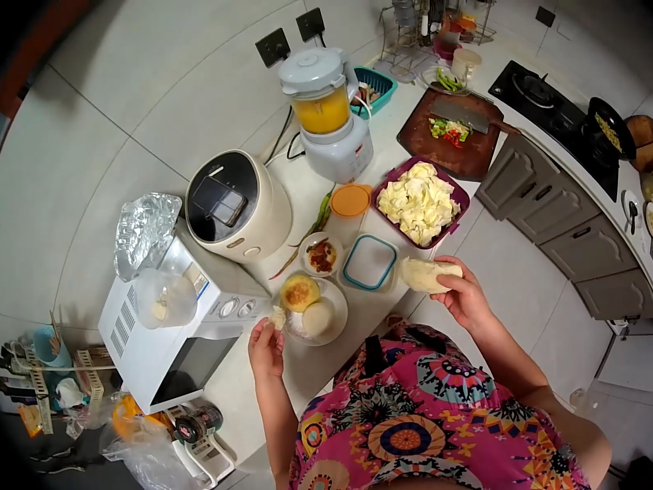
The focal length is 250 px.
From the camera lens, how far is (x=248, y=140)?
653 mm

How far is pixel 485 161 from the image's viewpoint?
0.627 meters

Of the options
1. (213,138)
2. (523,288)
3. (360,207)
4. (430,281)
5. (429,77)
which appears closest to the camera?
(430,281)

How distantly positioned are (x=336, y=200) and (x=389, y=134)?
0.288 metres

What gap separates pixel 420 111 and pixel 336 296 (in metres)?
0.652

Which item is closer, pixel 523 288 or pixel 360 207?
pixel 360 207

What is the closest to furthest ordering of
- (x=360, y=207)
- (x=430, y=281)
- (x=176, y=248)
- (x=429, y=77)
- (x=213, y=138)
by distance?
(x=430, y=281) → (x=176, y=248) → (x=213, y=138) → (x=360, y=207) → (x=429, y=77)

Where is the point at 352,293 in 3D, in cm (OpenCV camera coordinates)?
(6.7, 12.3, 63.4)

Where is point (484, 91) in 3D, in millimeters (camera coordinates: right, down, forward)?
(604, -605, 700)

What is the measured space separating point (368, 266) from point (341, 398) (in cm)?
34.5

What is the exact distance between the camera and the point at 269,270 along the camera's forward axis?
69.1 centimetres

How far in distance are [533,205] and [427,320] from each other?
32.41 inches

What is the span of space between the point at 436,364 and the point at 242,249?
0.466 m

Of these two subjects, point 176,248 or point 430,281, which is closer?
point 430,281

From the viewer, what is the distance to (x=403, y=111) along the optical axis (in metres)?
0.734

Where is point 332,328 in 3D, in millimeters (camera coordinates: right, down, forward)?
(12, 202, 587)

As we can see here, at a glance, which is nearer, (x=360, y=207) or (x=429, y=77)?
(x=360, y=207)

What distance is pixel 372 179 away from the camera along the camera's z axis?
2.285 feet

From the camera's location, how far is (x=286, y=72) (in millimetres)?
400

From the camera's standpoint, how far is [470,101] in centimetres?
69.6

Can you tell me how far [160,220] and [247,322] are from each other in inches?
13.41

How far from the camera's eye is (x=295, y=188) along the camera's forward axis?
0.742 meters

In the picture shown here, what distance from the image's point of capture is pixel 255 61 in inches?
19.12
